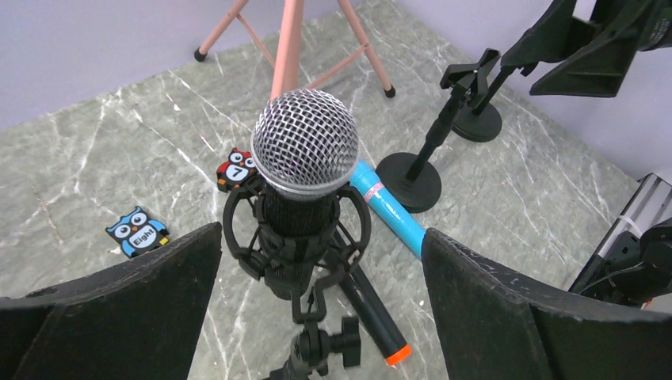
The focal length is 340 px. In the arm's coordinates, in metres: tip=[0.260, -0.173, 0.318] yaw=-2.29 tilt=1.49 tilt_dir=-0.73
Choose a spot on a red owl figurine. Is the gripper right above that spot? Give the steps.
Red owl figurine: at (236, 169)
Going straight down, the gripper lands at: (307, 285)
Error right in the image ≈ -0.099 m
Error up in the image ≈ 0.236 m
Image right, in the arm's axes = (cos(yaw), sin(yaw)) = (cos(-2.29), sin(-2.29)) = (-0.659, -0.752)
Image up, in the arm's axes = (-sin(yaw), cos(yaw)) = (0.752, -0.659)
Move = error right × image right + error up × image up = -0.099 × (-0.659, -0.752) + 0.236 × (0.752, -0.659) = (0.243, -0.081) m
New position = tip + move = (0.260, -0.173) + (0.243, -0.081) = (0.503, -0.254) m
Length of the move = √(0.243² + (-0.081)²) = 0.256 m
Lined up (within 0.02 m)? 0.256 ≥ 0.02, so no
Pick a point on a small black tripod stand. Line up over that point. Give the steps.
Small black tripod stand: at (409, 176)
Going straight down, the gripper lands at: (307, 285)
Error right in the image ≈ 0.162 m
Error up in the image ≈ 0.255 m
Image right, in the arm's axes = (cos(yaw), sin(yaw)) = (cos(-2.29), sin(-2.29)) = (-0.659, -0.752)
Image up, in the arm's axes = (-sin(yaw), cos(yaw)) = (0.752, -0.659)
Move = error right × image right + error up × image up = 0.162 × (-0.659, -0.752) + 0.255 × (0.752, -0.659) = (0.085, -0.290) m
New position = tip + move = (0.260, -0.173) + (0.085, -0.290) = (0.345, -0.463) m
Length of the move = √(0.085² + (-0.290)²) = 0.302 m
Lined up before moving (within 0.02 m)? 0.302 ≥ 0.02, so no
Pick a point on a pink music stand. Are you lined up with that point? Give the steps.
Pink music stand: at (285, 63)
Going straight down, the gripper lands at: (307, 285)
Error right in the image ≈ -0.038 m
Error up in the image ≈ 0.286 m
Image right, in the arm's axes = (cos(yaw), sin(yaw)) = (cos(-2.29), sin(-2.29)) = (-0.659, -0.752)
Image up, in the arm's axes = (-sin(yaw), cos(yaw)) = (0.752, -0.659)
Move = error right × image right + error up × image up = -0.038 × (-0.659, -0.752) + 0.286 × (0.752, -0.659) = (0.240, -0.160) m
New position = tip + move = (0.260, -0.173) + (0.240, -0.160) = (0.500, -0.333) m
Length of the move = √(0.240² + (-0.160)²) = 0.288 m
Lined up (within 0.02 m)? 0.288 ≥ 0.02, so no
